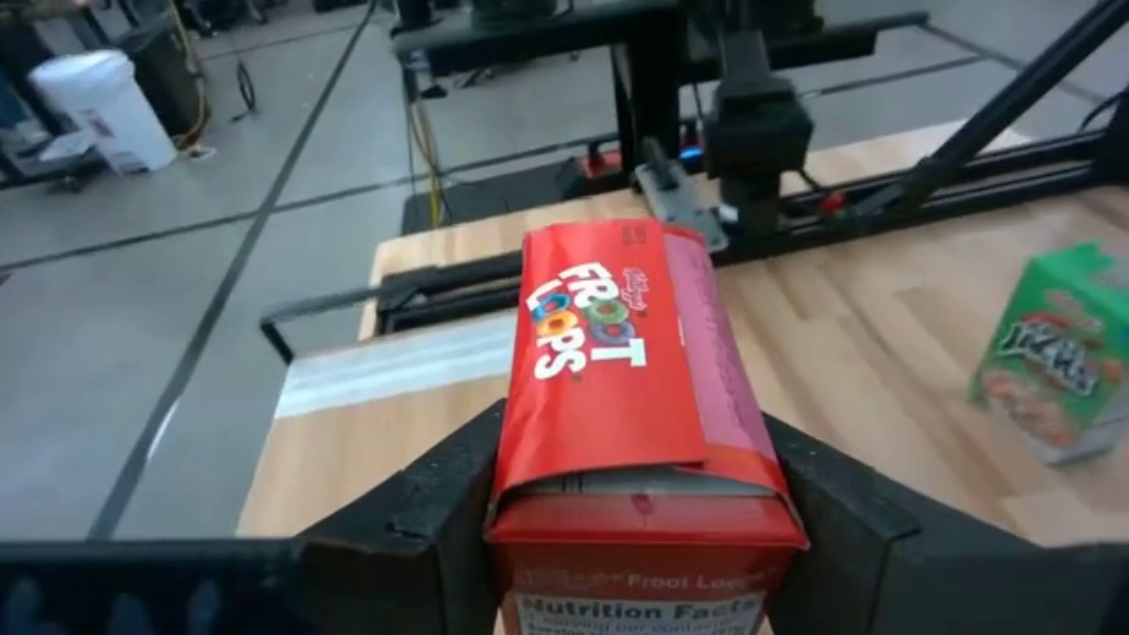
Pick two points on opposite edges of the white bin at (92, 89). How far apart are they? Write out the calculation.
Actual size ~ 36.8 cm
Edge pixels: (86, 131), (136, 84)
Size in pixels = sqrt((136 - 86)**2 + (131 - 84)**2) = 69 px
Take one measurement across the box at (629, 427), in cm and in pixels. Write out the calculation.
Actual size ~ 3.7 cm
Edge pixels: (503, 427), (764, 427)
Size in pixels = 764 - 503 = 261 px
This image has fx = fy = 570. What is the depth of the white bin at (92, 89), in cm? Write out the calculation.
Distance from the camera = focal length * actual size / size in pixels = 570 * 36.8 / 69 = 304.0 cm
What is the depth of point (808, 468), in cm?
7.6
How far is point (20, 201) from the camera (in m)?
3.208
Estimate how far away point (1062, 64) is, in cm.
46.8
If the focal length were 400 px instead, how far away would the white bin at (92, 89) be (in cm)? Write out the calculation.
Distance from the camera = focal length * actual size / size in pixels = 400 * 36.8 / 69 = 213.3 cm
